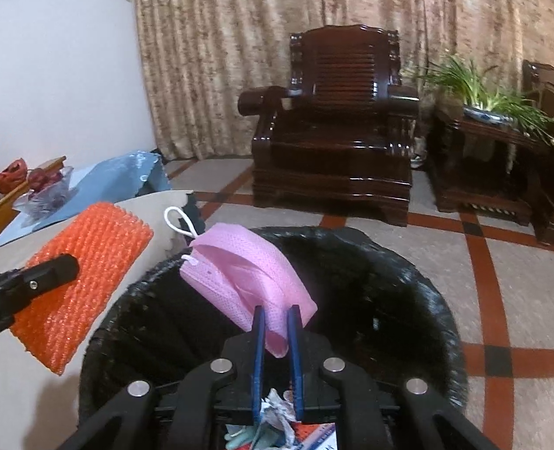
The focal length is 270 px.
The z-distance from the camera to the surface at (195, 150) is 239.2 centimeters.
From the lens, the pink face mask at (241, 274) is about 13.3 centimeters away.
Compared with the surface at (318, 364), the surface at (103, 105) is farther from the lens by 174.2 centimeters.
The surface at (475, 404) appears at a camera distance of 45.1 centimeters.
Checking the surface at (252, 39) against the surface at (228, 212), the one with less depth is the surface at (228, 212).
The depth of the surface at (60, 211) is 62.4 centimeters.
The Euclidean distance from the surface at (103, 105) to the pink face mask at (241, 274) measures 249.2 centimeters.
